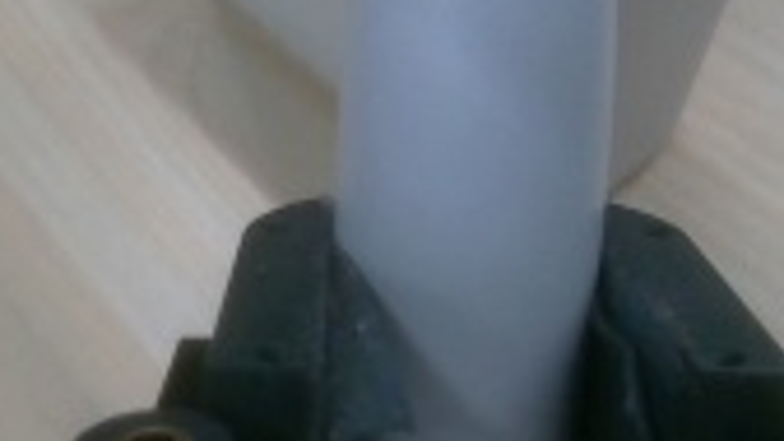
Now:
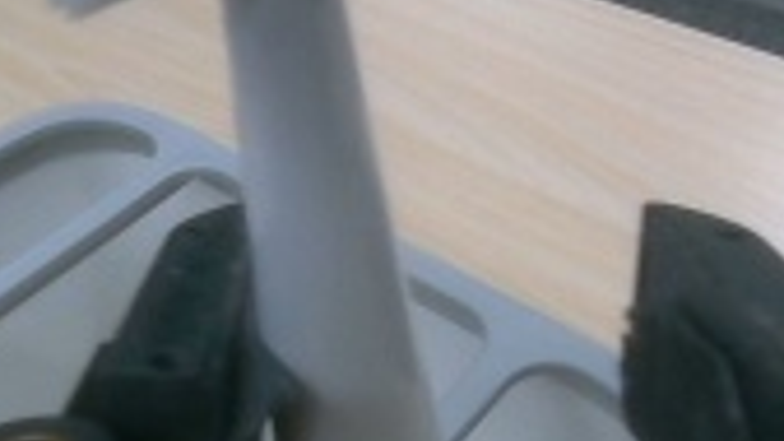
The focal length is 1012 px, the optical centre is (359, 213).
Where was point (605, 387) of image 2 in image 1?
out of view
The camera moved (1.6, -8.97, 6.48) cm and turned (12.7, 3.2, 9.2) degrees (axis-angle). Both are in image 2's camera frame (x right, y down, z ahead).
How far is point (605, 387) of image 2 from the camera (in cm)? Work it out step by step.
Match in image 1: out of view, so can't triangulate
Depth: about 14.7 cm
